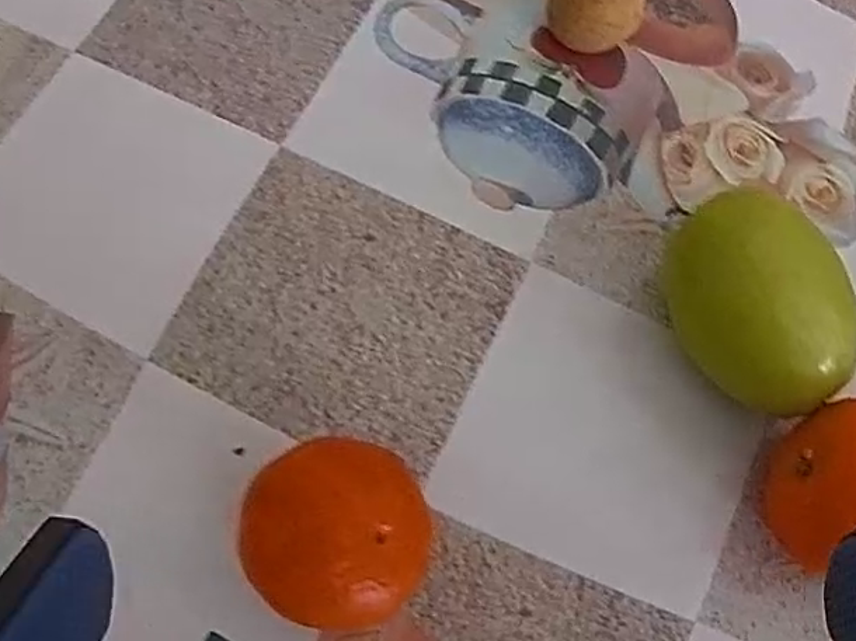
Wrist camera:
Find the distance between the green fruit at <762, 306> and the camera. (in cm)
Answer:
16.6 cm
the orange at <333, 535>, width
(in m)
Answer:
0.034 m
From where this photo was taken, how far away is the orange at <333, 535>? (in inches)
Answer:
5.6 in
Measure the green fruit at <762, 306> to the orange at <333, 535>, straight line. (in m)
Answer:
0.094 m
